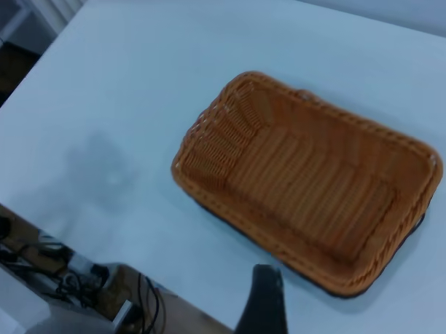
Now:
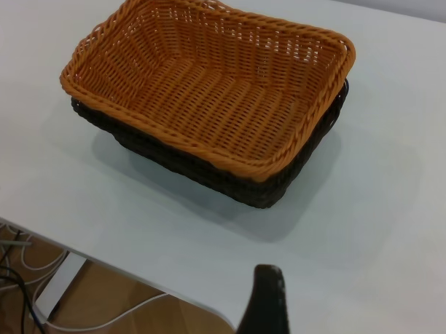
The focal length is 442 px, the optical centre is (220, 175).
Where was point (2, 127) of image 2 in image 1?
[123, 177]
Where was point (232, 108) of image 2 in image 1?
[320, 189]
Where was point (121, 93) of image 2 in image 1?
[221, 164]
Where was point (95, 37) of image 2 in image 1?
[199, 124]
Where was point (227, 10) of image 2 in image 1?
[319, 103]
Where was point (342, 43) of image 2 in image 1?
[432, 158]
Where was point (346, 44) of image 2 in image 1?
[435, 160]
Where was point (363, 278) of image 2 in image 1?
out of view
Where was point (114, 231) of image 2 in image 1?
[215, 290]
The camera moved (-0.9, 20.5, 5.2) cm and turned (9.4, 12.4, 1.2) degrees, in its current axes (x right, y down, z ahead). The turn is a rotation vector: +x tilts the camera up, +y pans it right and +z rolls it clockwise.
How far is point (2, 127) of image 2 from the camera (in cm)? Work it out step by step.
Match in image 1: (123, 177)
Lens distortion: small
With the camera's turn undone = (123, 177) rotated by (-9.4, -12.4, -1.2) degrees = (14, 257)
Disparity in y = 257 - 127 = 130 px
Pixels from centre = 257 - 175 = 82 px
Depth = (focal length * move down - pixels from centre * move ahead) / disparity = (442 * 20.5 - 82 * 5.2) / 130 = (9061 - 426.4) / 130 = 8634.6 / 130 = 66.4 cm
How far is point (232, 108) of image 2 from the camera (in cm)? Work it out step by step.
Match in image 1: (320, 189)
Lens distortion: small
With the camera's turn undone = (320, 189) rotated by (-9.4, -12.4, -1.2) degrees = (224, 261)
Disparity in y = 261 - 108 = 153 px
Pixels from centre = 261 - 175 = 86 px
Depth = (focal length * move down - pixels from centre * move ahead) / disparity = (442 * 20.5 - 86 * 5.2) / 153 = (9061 - 447.2) / 153 = 8613.8 / 153 = 56.3 cm
